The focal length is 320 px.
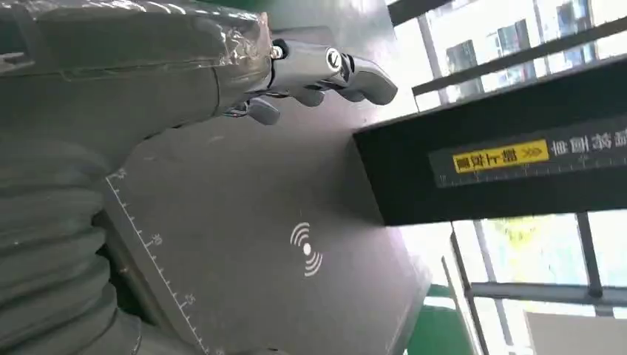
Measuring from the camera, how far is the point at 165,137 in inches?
7.29

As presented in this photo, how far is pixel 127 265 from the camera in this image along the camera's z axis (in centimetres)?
16.1

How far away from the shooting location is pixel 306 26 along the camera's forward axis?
33.3 cm

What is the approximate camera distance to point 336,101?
35.0 cm

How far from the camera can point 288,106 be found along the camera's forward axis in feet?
0.93
